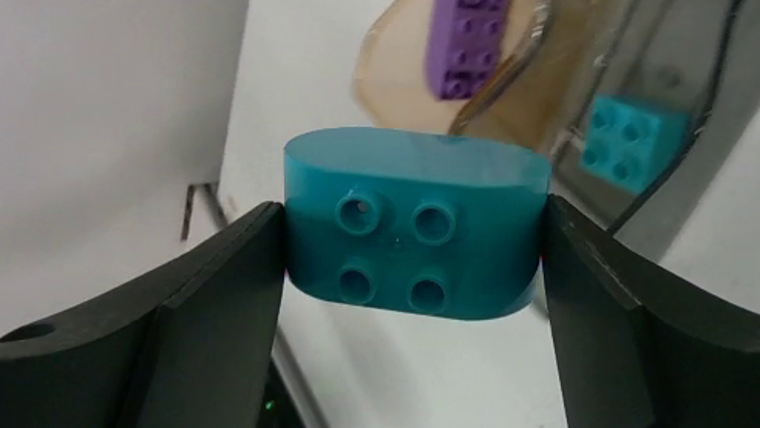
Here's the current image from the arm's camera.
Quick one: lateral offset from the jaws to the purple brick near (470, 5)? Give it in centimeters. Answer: right: 2.2 centimeters
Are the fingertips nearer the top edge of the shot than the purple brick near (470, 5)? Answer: no
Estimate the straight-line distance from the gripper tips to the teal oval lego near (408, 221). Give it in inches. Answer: roughly 1.0 inches
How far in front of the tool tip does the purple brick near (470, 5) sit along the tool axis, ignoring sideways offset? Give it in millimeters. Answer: roughly 156 millimeters
